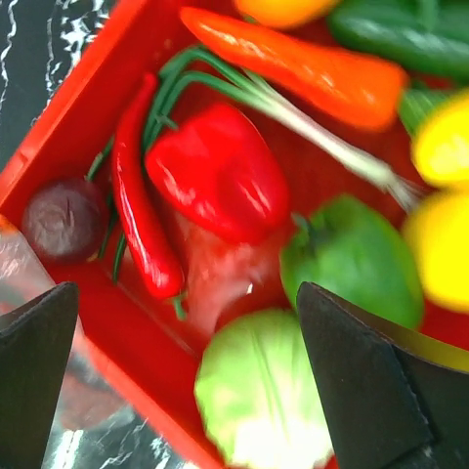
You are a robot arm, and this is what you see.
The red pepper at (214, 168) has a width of 0.07 meters.
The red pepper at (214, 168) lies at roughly 0.22 meters from the camera.
